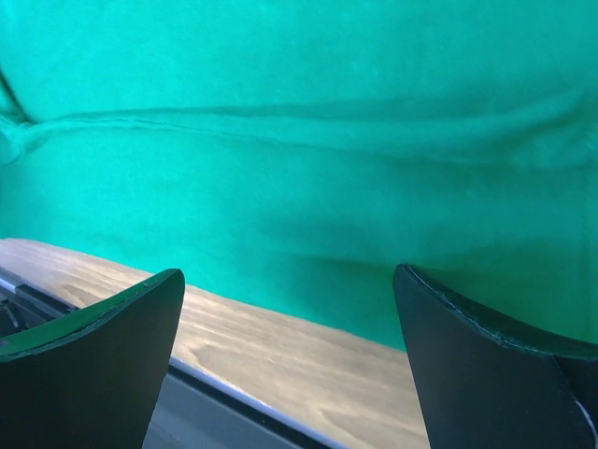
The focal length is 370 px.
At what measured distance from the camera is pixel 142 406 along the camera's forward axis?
0.360ft

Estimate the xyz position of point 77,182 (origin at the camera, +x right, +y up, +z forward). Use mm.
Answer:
(-168, 33, 275)

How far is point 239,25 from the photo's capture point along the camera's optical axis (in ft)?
0.516

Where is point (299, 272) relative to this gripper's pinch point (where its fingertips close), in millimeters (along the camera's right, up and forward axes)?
(5, -3, 34)

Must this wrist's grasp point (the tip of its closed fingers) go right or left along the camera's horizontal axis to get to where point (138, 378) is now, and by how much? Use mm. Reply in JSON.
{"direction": "left", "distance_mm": 42}

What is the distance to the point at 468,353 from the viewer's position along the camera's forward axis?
84mm

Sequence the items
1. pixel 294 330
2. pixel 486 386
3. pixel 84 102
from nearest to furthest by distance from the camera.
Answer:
pixel 486 386 → pixel 294 330 → pixel 84 102

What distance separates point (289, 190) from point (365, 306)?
0.063m

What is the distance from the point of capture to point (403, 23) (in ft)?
0.401

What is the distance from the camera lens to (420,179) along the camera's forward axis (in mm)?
136

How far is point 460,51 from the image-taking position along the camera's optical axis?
11.5 cm

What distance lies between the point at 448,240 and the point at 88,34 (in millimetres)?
232

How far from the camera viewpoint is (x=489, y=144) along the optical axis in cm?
11.9

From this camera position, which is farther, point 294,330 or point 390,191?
point 294,330

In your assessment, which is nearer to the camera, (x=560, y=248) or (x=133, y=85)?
(x=560, y=248)

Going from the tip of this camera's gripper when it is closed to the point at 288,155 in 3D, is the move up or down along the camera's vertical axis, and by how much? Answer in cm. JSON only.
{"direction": "up", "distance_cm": 5.1}

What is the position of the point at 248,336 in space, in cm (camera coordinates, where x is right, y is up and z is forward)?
(-3.2, -6.6, 22.3)

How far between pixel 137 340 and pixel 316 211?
9.0 cm

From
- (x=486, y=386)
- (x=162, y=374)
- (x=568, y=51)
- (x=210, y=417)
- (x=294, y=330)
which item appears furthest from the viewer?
(x=210, y=417)

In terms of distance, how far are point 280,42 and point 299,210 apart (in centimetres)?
7.1

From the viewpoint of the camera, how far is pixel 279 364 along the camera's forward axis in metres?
0.214

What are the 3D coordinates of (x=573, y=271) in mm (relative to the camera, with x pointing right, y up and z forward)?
(87, -14, 117)

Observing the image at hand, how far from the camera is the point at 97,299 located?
0.334 m

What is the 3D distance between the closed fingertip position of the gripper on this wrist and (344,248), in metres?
0.030

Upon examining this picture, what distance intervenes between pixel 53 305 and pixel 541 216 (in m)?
0.455

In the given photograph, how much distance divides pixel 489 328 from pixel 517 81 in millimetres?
75

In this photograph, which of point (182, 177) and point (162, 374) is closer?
point (162, 374)
